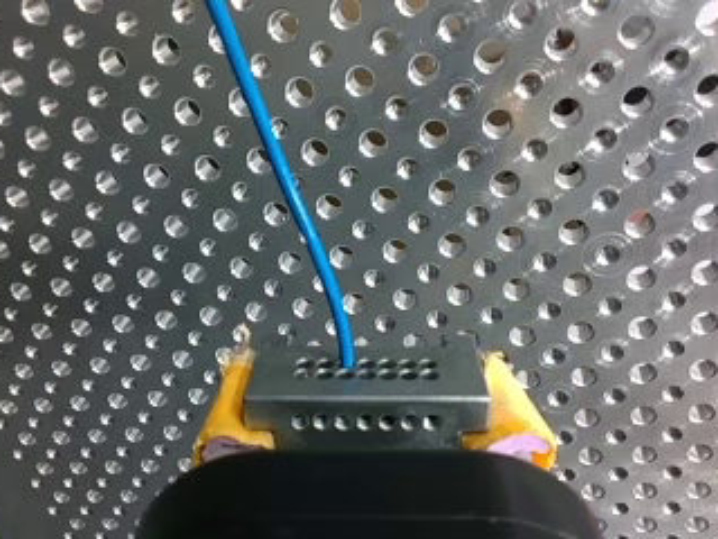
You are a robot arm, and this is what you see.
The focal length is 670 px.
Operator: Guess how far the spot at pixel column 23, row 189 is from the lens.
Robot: I'd estimate 0.257 metres.
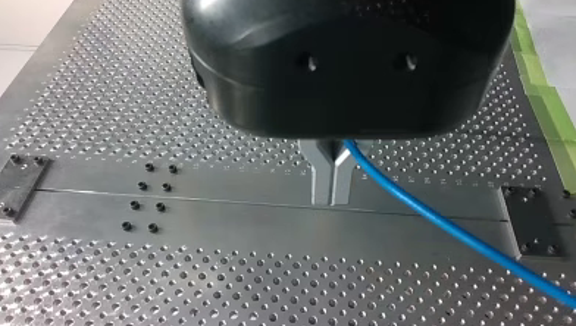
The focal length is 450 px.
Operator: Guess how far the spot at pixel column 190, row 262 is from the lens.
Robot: I'd estimate 0.490 metres.
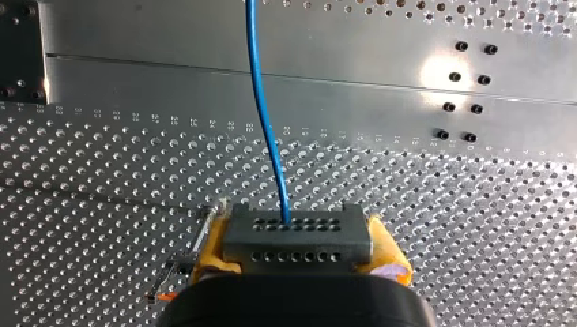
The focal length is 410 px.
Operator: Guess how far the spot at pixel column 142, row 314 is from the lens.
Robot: I'd estimate 0.509 metres.
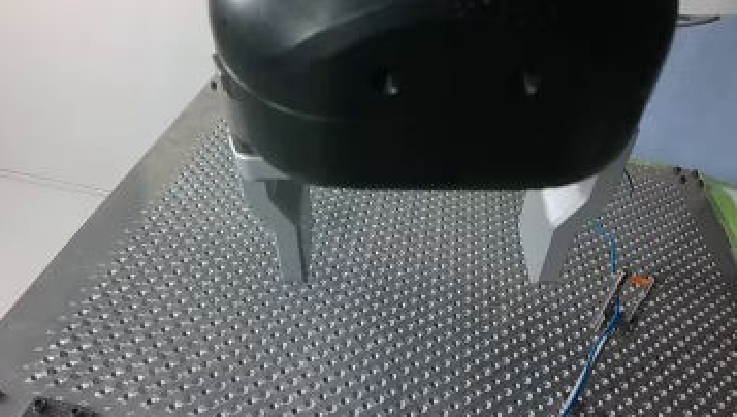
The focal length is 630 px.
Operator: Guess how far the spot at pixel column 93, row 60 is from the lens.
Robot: I'd estimate 1.574 metres.
